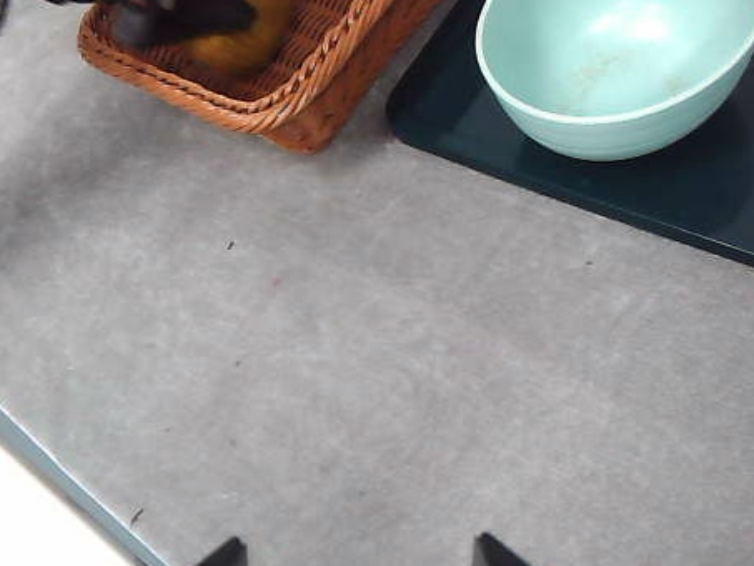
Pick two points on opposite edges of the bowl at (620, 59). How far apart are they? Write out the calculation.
True size ≈ 10.3 cm
Opposite edges: (481, 72), (744, 72)
Size in pixels = 744 − 481 = 263 px
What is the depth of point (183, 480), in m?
0.372
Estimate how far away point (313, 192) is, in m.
0.419
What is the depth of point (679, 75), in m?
0.353
